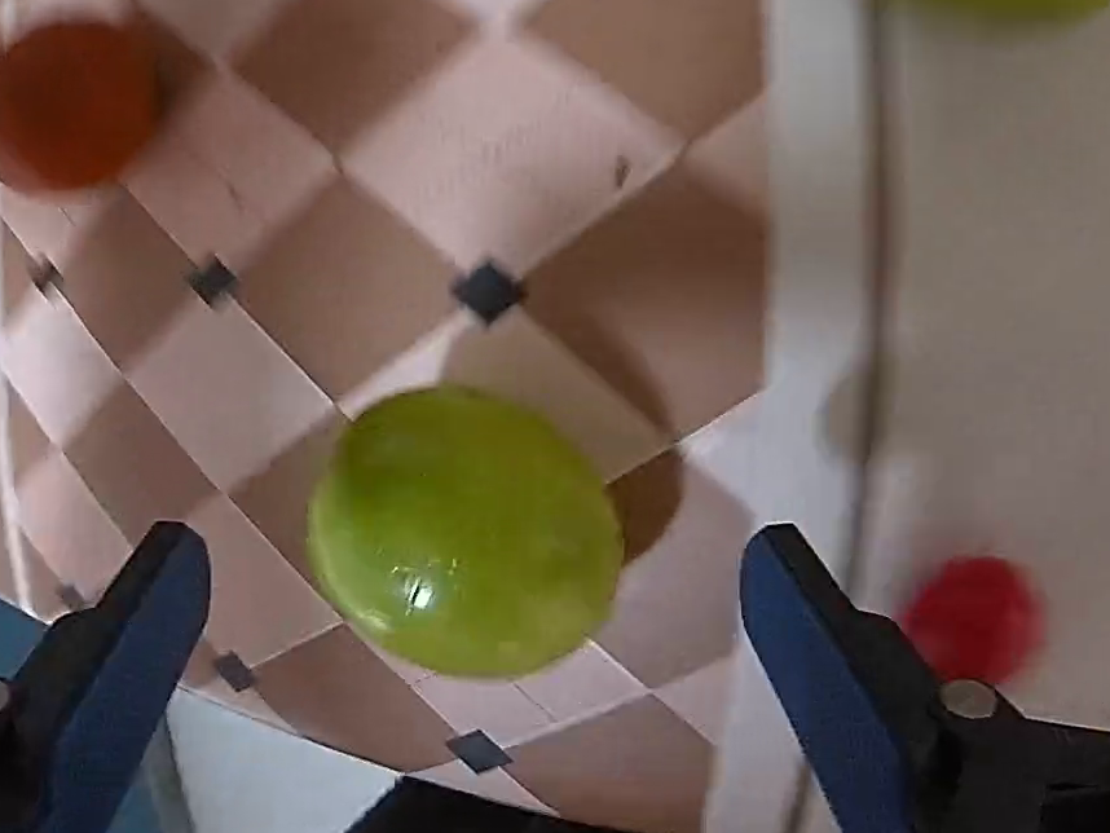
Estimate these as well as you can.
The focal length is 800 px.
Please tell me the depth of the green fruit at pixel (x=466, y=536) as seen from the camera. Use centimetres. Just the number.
13.4
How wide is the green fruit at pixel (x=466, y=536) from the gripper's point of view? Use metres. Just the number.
0.058
